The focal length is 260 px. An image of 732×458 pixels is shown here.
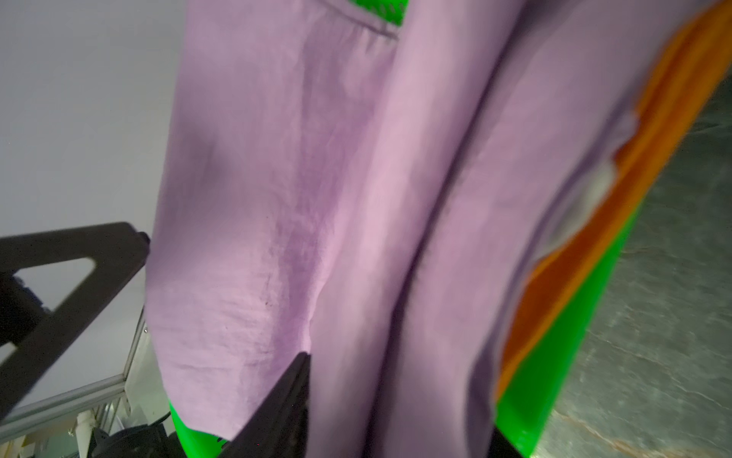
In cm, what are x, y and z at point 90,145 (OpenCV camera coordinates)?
(-36.9, -10.1, 34.4)

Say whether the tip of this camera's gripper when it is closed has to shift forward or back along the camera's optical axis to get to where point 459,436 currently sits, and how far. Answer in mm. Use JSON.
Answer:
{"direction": "back", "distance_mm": 26}

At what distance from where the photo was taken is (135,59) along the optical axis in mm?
324

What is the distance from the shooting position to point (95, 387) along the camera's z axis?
20.75 inches

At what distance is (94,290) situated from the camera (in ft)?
0.277

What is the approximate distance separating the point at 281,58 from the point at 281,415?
0.387 feet

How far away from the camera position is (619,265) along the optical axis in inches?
5.98

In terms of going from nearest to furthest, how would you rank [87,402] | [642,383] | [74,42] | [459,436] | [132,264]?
[459,436]
[132,264]
[642,383]
[74,42]
[87,402]

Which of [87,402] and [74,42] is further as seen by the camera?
[87,402]

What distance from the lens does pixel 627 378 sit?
14.8 centimetres

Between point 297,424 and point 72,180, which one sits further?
point 72,180

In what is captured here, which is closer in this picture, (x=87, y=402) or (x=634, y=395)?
(x=634, y=395)

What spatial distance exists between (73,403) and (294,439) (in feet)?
2.513

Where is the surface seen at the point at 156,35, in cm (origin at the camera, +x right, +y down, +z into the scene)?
(-26.3, -22.5, 32.4)

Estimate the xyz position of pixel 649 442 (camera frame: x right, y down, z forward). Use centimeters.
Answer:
(15.9, 11.3, 14.3)

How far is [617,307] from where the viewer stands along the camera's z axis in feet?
0.497

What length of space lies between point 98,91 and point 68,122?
0.172 ft

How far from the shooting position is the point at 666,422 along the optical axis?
140 millimetres

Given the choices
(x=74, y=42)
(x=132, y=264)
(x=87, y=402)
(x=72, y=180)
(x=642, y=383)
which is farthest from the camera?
(x=87, y=402)

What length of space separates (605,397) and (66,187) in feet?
2.000

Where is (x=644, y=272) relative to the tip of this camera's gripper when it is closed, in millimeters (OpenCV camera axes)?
(160, -26, 51)

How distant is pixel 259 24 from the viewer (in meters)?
0.104

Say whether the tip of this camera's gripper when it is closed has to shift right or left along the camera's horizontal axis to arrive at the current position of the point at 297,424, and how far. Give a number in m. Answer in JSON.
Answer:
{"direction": "left", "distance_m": 0.019}

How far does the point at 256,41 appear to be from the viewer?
10.5cm

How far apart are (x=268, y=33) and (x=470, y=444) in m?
0.147

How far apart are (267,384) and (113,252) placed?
0.112 metres

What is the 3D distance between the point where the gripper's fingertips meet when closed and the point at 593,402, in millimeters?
158
